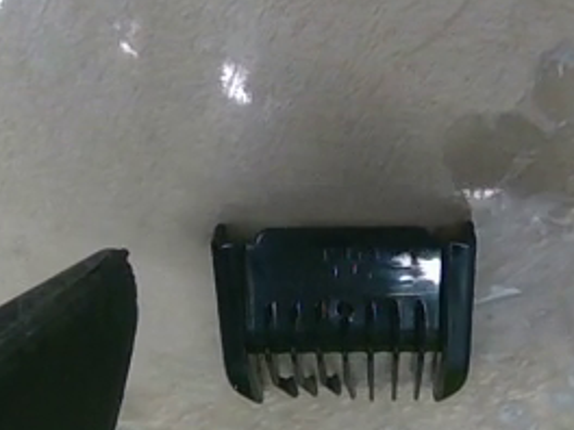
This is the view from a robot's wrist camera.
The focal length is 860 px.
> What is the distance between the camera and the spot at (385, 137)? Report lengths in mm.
157 mm
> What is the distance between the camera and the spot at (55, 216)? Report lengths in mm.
171 mm
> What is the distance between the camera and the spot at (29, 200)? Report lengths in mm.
169 mm
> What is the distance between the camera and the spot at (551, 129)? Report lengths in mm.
153 mm
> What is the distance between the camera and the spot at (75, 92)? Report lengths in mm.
158 mm
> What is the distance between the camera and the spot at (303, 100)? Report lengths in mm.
155 mm
